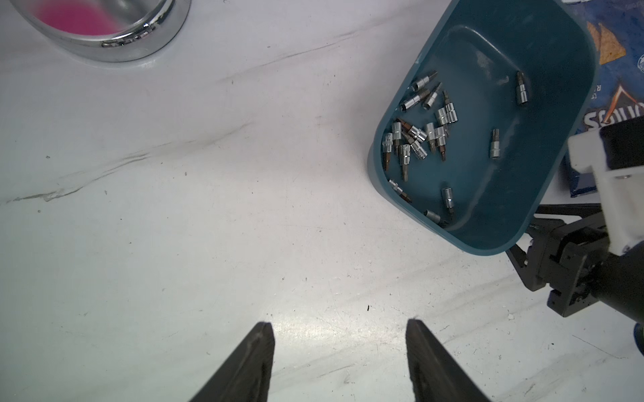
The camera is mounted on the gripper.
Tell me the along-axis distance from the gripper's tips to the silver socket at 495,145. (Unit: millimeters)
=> Approx. 208 mm.
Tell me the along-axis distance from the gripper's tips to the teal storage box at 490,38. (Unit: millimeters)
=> Approx. 262 mm.
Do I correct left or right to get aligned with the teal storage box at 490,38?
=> Right.
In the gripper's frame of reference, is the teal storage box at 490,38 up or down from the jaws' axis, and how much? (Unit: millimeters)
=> Up 129 mm.
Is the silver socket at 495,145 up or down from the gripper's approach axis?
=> Up.
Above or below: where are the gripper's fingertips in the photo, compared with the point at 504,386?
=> Above.
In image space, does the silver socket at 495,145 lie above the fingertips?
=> Yes.
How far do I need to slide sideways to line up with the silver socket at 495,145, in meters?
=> Right 0.200 m.
